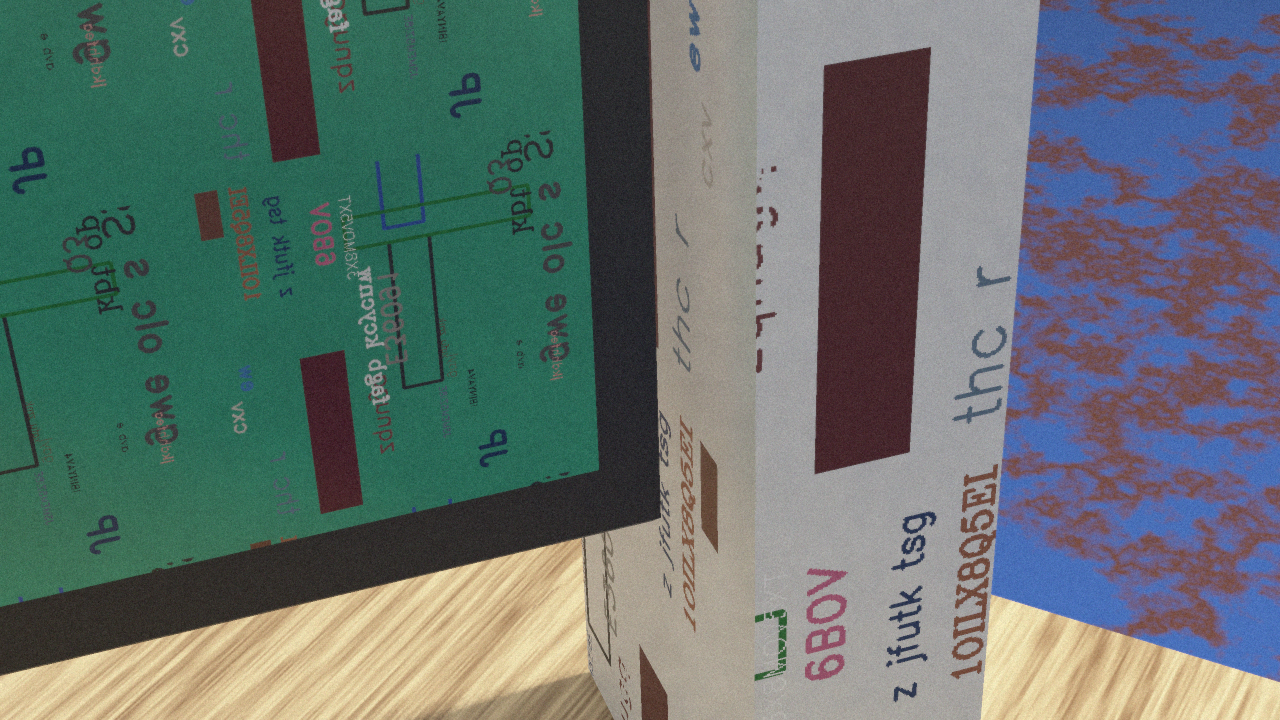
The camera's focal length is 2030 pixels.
farther object (the spot at (x=215, y=326) | the spot at (x=1030, y=134)) - the spot at (x=1030, y=134)
estimated 3D distance, the spot at (x=277, y=51) to the spot at (x=791, y=487) - 93 mm
the spot at (x=26, y=616) distance from viewpoint - 260 mm
relative depth the spot at (x=626, y=685) wrt the spot at (x=791, y=487) - 92 mm
the spot at (x=277, y=51) distance to camera - 233 mm
